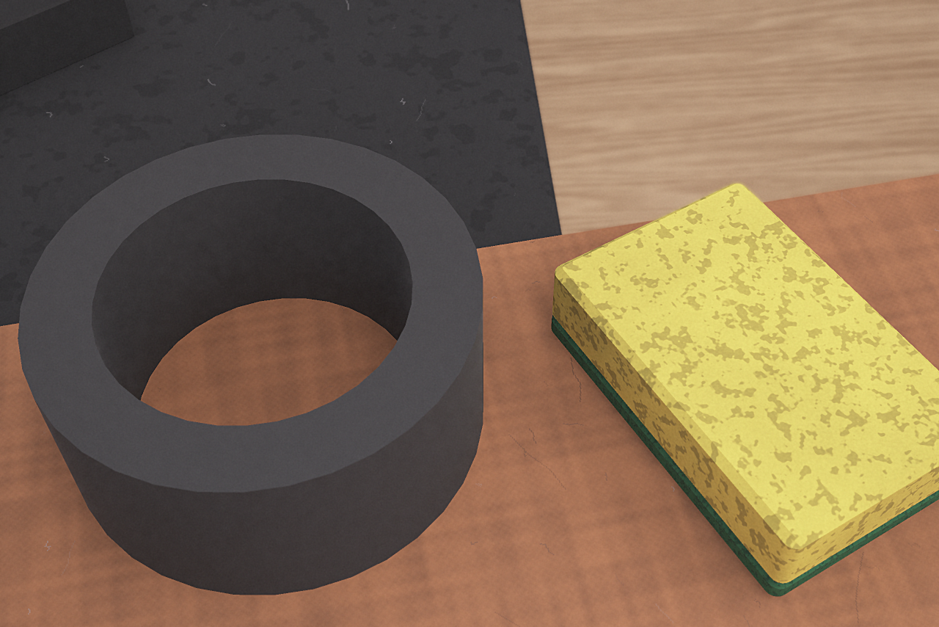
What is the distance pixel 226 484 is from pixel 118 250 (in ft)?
0.249

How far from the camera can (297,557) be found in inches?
11.19

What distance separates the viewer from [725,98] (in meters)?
1.806

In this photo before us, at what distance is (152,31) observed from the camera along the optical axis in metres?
0.436

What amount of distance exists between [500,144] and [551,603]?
6.37 inches

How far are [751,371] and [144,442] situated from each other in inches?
5.72

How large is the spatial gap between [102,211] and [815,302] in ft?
0.601

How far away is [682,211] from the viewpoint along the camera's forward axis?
33.8cm

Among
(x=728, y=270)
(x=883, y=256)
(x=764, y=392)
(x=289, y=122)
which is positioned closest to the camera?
(x=764, y=392)

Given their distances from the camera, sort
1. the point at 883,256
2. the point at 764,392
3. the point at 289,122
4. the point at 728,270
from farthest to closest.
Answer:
the point at 289,122, the point at 883,256, the point at 728,270, the point at 764,392

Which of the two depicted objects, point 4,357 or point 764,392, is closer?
point 764,392

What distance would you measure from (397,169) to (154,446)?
9.8 centimetres

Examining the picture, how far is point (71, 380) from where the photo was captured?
0.912 feet

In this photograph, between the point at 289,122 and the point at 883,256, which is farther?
the point at 289,122

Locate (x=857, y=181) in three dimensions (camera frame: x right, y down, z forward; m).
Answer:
(0.533, -0.181, 1.696)

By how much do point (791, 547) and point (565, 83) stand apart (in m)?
1.606

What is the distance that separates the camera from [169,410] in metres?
0.331

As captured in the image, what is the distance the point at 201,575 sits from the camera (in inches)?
11.49

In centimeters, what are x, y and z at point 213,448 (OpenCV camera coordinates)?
(-5.5, 2.9, 26.6)

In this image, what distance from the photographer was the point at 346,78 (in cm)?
41.9

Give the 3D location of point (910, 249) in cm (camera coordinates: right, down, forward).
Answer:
(13.0, -1.9, 36.4)

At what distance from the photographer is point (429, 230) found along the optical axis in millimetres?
305

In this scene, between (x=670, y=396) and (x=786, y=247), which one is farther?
(x=786, y=247)
